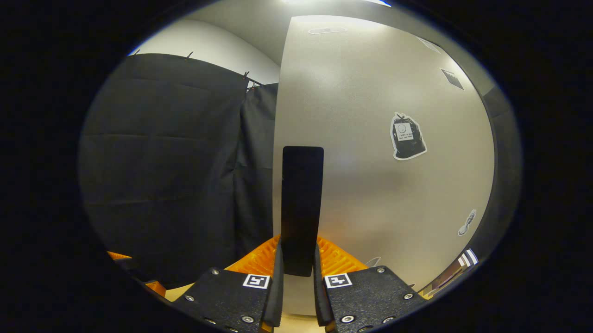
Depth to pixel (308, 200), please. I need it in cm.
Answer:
11.6
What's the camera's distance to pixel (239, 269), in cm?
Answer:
7.4
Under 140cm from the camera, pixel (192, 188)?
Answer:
yes
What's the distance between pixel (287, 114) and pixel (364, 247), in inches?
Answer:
7.6
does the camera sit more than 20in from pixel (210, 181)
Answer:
yes
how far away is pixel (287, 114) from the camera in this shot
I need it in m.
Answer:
0.154
